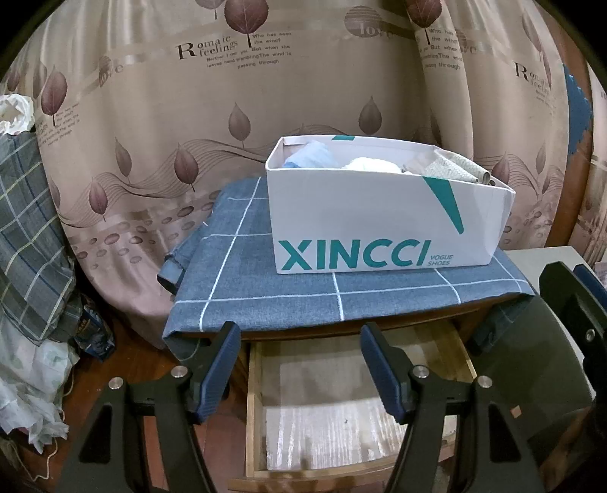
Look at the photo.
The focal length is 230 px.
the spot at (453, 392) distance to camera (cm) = 6.0
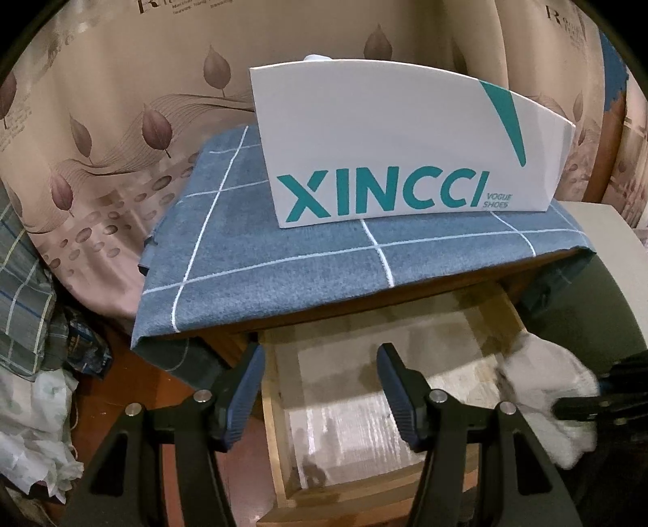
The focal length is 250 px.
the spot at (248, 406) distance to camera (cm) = 8.6
